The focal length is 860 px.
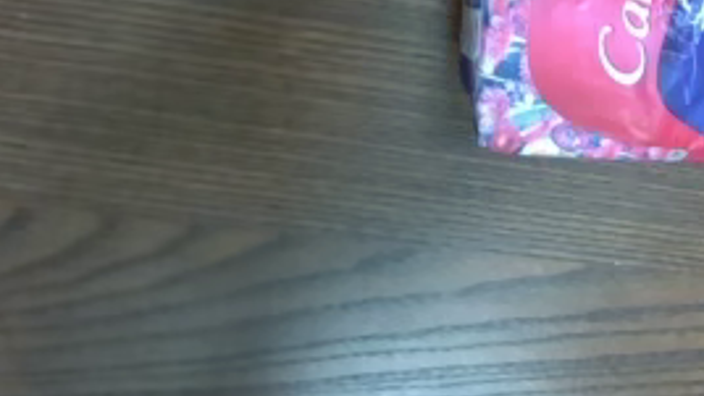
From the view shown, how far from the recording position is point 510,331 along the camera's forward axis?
1.126 feet

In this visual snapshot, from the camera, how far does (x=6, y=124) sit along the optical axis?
33.6 centimetres

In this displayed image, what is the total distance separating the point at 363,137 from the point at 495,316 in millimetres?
89

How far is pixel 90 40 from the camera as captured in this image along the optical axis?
1.064 ft

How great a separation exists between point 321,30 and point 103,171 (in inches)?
3.78

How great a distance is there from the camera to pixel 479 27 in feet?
0.855

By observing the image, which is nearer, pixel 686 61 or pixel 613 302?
pixel 686 61

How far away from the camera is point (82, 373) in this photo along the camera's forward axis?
1.186 ft

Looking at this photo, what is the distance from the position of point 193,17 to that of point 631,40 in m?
0.156

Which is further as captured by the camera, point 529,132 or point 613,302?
point 613,302

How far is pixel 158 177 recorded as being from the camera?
0.336 meters

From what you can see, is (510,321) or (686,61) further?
(510,321)

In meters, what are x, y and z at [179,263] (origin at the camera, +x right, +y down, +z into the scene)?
(-0.063, 0.025, 0.346)

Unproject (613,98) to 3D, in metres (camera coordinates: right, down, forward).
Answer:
(0.081, -0.031, 0.257)

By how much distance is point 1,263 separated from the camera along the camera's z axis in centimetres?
35.1

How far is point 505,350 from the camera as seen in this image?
0.346 metres

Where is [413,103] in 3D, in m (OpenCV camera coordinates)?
(0.024, -0.035, 0.321)

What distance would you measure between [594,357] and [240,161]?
16.2 centimetres

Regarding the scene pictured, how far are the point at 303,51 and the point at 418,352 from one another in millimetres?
127

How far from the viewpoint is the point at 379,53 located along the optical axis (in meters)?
0.317

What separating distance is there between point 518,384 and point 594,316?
0.043 meters
